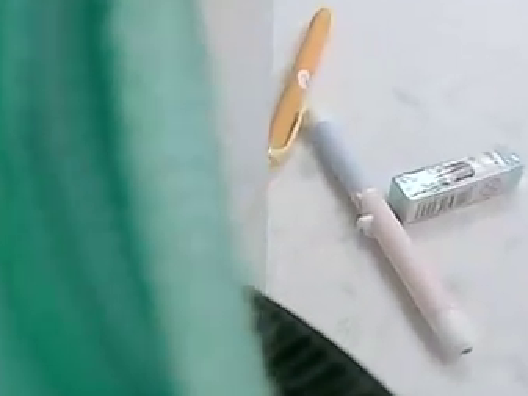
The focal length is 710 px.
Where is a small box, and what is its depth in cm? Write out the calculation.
Pixel: (426, 193)
Edges: (391, 203), (522, 165)
Span in the image = √((522 - 391)² + (203 - 165)²) = 136 px
True span ≈ 6.0 cm
Distance = focal length × true span / span in the image = 710 × 6.0 / 136 = 31.3 cm
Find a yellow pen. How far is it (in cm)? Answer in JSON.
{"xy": [287, 119], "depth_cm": 35.1}
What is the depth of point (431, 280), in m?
0.278
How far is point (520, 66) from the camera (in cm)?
38.8
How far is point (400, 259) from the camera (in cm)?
28.8
